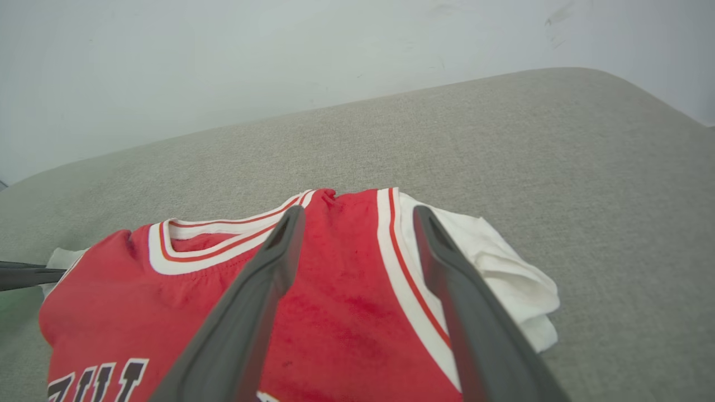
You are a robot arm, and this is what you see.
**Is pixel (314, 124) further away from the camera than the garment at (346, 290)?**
Yep

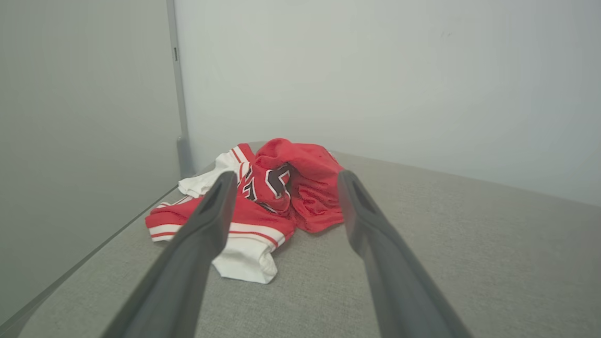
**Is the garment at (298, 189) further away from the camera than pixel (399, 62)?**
Nope

